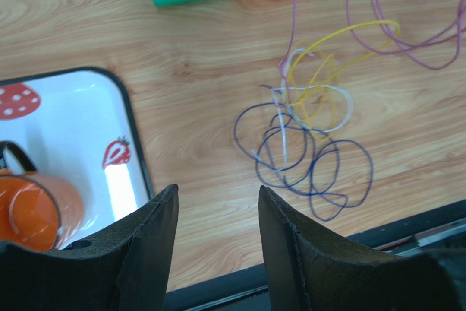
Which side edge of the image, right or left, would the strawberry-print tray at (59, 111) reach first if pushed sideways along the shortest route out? left
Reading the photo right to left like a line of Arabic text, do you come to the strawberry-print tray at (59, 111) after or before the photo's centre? after
